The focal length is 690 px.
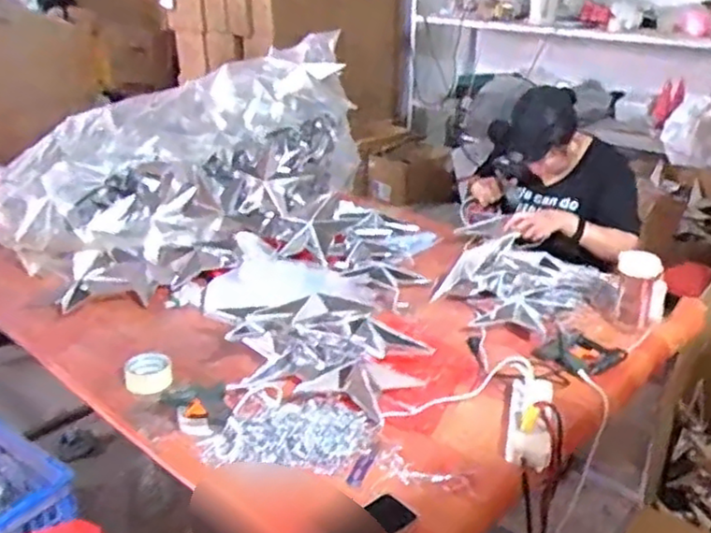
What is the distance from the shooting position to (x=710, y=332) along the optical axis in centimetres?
196.7

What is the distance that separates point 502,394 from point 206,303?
2.167ft

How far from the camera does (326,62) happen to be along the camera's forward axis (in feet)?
6.579

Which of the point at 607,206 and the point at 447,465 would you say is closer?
the point at 447,465

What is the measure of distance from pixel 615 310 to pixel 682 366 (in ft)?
2.169

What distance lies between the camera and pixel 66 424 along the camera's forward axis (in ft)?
6.661

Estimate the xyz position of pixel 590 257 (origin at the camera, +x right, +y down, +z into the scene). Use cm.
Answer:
(65.3, -2.5, 188.0)

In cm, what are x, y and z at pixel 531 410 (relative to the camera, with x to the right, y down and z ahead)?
(29.6, 24.1, 114.2)

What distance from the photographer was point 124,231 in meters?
1.564

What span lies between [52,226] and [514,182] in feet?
3.902

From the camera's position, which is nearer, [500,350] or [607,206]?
[500,350]

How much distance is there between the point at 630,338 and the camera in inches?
57.21

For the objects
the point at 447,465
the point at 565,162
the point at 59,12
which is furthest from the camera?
the point at 59,12

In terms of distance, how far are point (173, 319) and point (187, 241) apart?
21.3 centimetres

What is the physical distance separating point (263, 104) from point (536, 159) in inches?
29.57

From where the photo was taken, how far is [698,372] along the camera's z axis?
1.987m

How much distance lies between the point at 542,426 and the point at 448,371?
239mm

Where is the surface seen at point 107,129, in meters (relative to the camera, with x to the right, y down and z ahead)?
(-0.556, -0.307, 1.561)

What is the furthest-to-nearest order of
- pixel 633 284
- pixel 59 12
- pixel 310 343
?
pixel 59 12 > pixel 633 284 > pixel 310 343

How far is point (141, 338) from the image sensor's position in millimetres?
1467

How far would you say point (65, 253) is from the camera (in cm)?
158.6

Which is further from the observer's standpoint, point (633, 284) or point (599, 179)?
point (599, 179)

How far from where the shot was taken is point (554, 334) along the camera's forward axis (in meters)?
1.455
